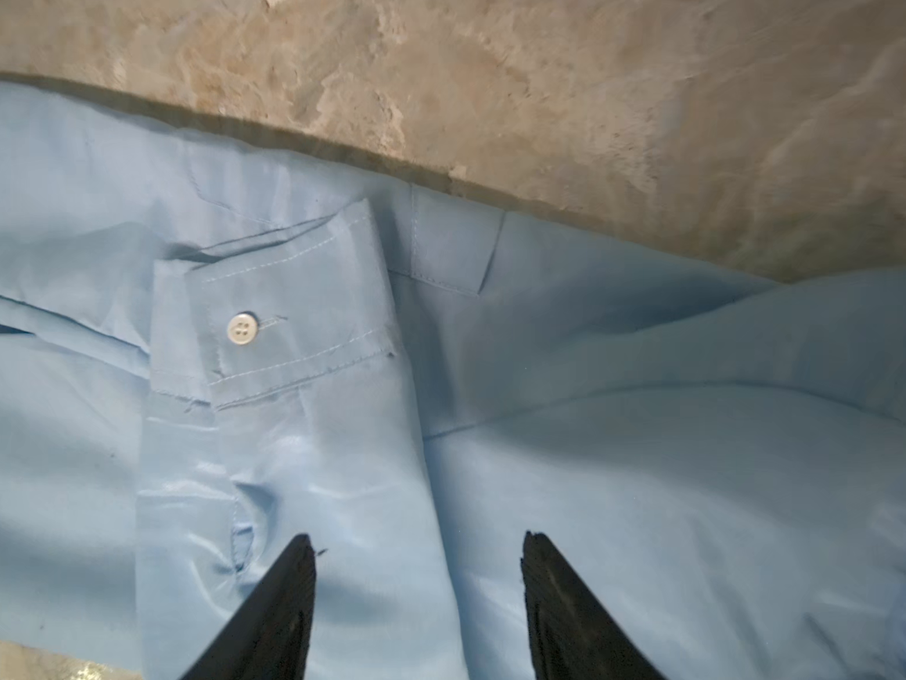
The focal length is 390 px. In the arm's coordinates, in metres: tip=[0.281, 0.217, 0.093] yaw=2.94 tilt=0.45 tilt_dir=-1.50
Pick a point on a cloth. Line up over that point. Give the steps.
Cloth: at (496, 375)
Spot straight below the gripper: (428, 479)
Offset right in the picture ~ 0.024 m
Offset up in the picture ~ 0.032 m
Picture right, in the arm's axes = (cos(yaw), sin(yaw)) = (cos(2.94), sin(2.94)) = (-0.980, 0.200)
Picture up, in the arm's axes = (-sin(yaw), cos(yaw)) = (-0.200, -0.980)
Move = offset right * picture right + offset up * picture up = 0.024 * (-0.980, 0.200) + 0.032 * (-0.200, -0.980) = (-0.030, -0.027) m
New position = tip + move = (0.281, 0.217) + (-0.030, -0.027) = (0.251, 0.190) m
Distance to move = sqrt((-0.030)**2 + (-0.027)**2) = 0.040 m
Lined up before moving (within 0.02 m)? 0.040 >= 0.02, so no
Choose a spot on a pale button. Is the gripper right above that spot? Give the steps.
Pale button: at (244, 324)
Spot straight below the gripper: (428, 479)
Offset right in the picture ~ -0.074 m
Offset up in the picture ~ 0.051 m
Picture right, in the arm's axes = (cos(yaw), sin(yaw)) = (cos(2.94), sin(2.94)) = (-0.980, 0.200)
Picture up, in the arm's axes = (-sin(yaw), cos(yaw)) = (-0.200, -0.980)
Move = offset right * picture right + offset up * picture up = -0.074 * (-0.980, 0.200) + 0.051 * (-0.200, -0.980) = (0.062, -0.065) m
New position = tip + move = (0.281, 0.217) + (0.062, -0.065) = (0.343, 0.152) m
Distance to move = sqrt(0.062**2 + (-0.065)**2) = 0.090 m
Lined up (within 0.02 m)? 0.090 >= 0.02, so no
